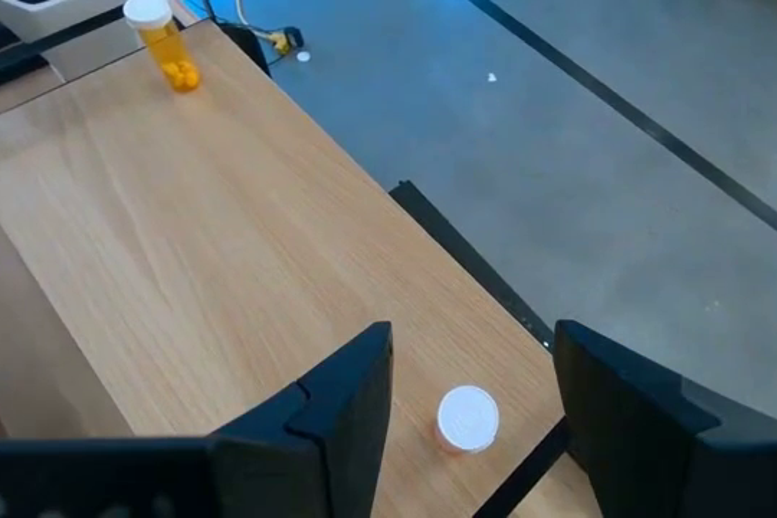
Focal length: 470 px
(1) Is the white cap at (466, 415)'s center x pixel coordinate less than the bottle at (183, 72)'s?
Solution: No
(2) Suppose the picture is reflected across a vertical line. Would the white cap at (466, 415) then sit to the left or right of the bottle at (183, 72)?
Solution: Left
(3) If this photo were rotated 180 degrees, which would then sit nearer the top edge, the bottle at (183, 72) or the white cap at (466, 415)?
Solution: The white cap
